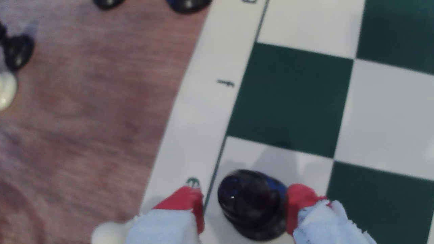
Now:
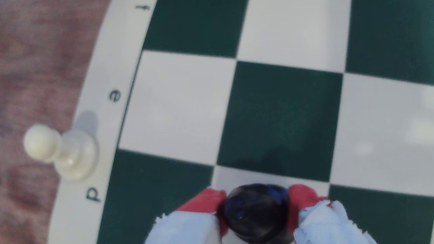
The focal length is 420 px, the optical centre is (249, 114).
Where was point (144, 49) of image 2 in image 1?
[228, 134]
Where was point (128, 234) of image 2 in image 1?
out of view
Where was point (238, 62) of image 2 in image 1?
[335, 162]
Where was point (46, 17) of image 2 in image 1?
[105, 73]
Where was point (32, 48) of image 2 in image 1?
[88, 108]
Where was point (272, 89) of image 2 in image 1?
[369, 194]
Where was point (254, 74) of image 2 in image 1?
[351, 177]
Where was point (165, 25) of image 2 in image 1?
[253, 109]
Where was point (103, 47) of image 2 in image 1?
[177, 124]
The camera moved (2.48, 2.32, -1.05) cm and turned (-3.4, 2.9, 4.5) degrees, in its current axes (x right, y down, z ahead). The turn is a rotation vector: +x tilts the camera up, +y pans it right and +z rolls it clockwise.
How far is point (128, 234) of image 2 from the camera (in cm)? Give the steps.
Match in image 1: out of view, so can't triangulate
Depth ≈ 12.9 cm
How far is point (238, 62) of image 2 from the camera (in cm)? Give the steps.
Match in image 1: (335, 162)
Lens distortion: small
Without the rotation = (335, 162) rotated by (3.4, -2.9, -4.5) degrees = (315, 131)
Shift in x = 315 - 238 = 77 px
Pixels from centre = 315 - 249 = 66 px
Depth = (focal length · move right - pixels from centre · move ahead) / shift = (420 · 2.48 - 66 · (-1.05)) / 77 = (1041.6 - (-69.3)) / 77 = 1110.9 / 77 = 14.4 cm
